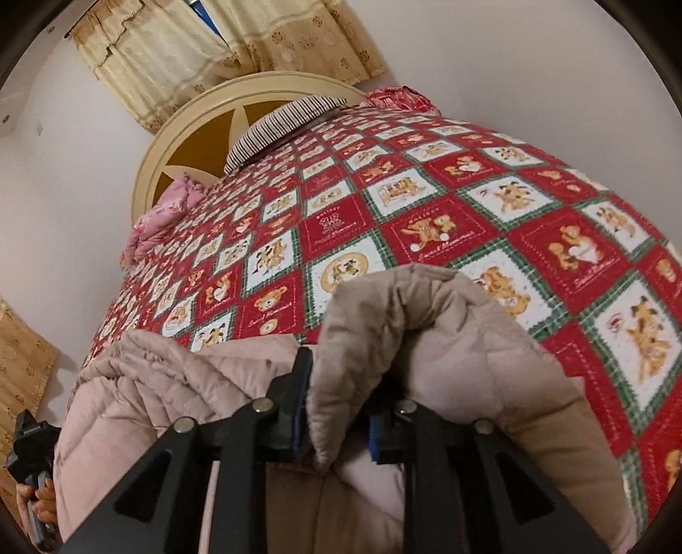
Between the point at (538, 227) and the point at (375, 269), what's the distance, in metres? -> 0.144 m.
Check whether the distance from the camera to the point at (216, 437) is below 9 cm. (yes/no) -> Yes.
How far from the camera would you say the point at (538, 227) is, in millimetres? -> 156 mm.
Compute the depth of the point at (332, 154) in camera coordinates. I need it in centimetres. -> 51.7 cm.
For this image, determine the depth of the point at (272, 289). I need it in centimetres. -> 26.5 cm.
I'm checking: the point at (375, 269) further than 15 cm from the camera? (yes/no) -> Yes.
